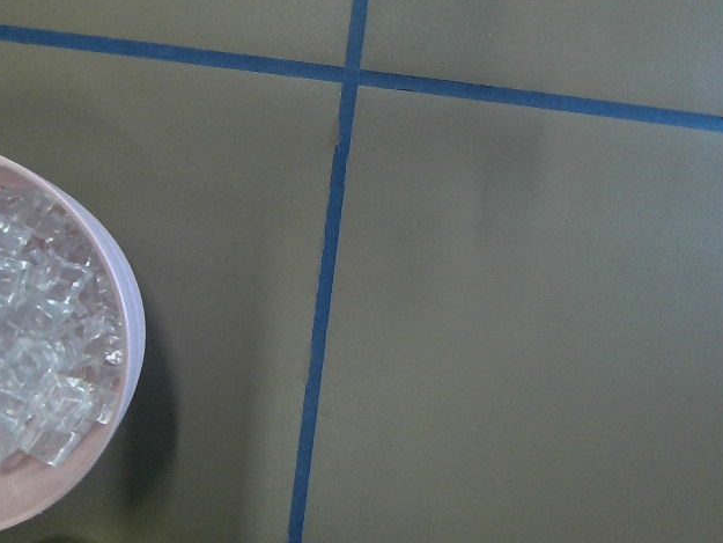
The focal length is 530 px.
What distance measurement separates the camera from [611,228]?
1.177ft

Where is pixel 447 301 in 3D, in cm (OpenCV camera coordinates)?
(5.8, 2.0, 36.1)

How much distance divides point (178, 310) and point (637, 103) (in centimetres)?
33.5

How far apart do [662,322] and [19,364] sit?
0.402m

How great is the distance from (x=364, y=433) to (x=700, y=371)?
0.234m

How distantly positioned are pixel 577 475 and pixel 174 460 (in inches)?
10.98

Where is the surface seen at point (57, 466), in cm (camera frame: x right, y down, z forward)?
(-17.5, 11.2, 30.7)

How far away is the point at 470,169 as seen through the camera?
35.5 cm

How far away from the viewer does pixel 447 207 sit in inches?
14.05

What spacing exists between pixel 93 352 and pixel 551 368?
0.952 feet

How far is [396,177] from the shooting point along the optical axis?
1.165 feet

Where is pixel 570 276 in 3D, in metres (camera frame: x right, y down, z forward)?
(0.141, 0.003, 0.361)

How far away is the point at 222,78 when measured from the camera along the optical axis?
349 millimetres

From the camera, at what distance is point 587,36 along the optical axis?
35.0cm

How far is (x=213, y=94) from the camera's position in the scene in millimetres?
350

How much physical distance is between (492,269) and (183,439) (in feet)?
0.788

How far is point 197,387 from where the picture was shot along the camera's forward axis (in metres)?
0.364

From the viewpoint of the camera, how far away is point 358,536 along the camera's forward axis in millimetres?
372
